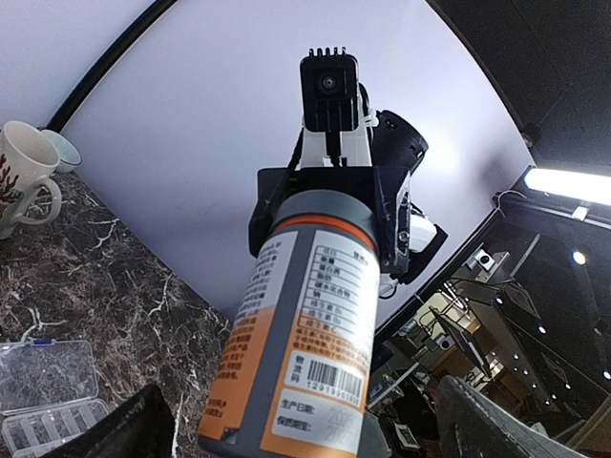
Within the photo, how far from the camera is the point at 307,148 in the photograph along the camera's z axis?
0.747ft

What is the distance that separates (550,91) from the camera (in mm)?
2261

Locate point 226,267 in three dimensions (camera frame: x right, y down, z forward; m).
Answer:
(-0.174, 0.091, 0.793)

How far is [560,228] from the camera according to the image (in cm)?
58.3

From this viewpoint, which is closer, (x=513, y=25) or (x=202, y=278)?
(x=202, y=278)

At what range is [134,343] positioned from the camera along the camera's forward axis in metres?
0.42

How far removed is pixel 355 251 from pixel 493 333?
629.2 centimetres

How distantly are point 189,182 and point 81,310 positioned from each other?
0.43 m

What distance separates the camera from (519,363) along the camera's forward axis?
14.501 feet

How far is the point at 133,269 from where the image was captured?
570mm

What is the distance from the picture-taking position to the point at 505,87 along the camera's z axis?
268.3cm

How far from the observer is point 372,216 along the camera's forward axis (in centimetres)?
14.2

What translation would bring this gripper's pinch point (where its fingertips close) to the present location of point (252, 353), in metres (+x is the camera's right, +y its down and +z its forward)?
(-0.016, -0.017, 0.000)

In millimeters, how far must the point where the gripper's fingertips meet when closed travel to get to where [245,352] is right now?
25

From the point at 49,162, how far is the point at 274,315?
0.41 meters

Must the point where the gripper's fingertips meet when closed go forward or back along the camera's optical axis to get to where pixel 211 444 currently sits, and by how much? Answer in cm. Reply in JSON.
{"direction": "back", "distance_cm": 1.7}

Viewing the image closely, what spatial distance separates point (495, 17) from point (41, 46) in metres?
3.33

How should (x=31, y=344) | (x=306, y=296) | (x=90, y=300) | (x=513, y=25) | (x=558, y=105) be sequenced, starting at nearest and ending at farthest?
(x=306, y=296) < (x=31, y=344) < (x=90, y=300) < (x=513, y=25) < (x=558, y=105)

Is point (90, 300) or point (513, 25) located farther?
point (513, 25)

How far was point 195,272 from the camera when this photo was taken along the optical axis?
0.79m

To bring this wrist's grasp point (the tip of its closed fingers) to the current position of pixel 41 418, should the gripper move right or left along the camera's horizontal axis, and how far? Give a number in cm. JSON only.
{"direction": "left", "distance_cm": 25.0}

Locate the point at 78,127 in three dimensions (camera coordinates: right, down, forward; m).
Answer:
(-0.559, -0.264, 0.681)

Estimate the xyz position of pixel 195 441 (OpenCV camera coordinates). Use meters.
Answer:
(-0.136, 0.280, 0.359)

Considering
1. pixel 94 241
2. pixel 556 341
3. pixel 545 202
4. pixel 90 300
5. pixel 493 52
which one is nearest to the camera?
pixel 90 300

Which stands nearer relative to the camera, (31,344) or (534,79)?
(31,344)

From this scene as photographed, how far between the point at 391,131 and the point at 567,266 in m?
4.36

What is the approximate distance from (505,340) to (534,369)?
2.570 ft
